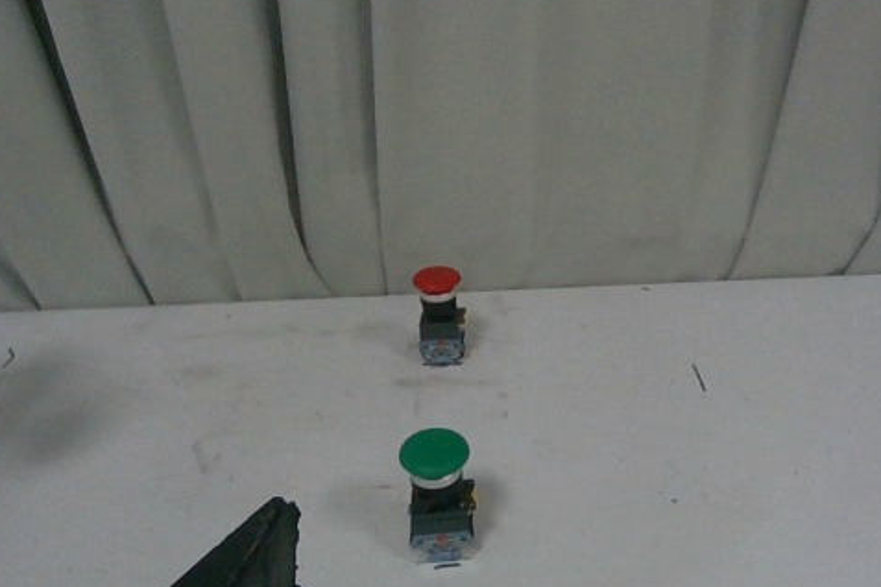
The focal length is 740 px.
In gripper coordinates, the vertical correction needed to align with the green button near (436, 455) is 184 millimeters down.
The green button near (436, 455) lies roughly 302 millimeters from the fingertips.
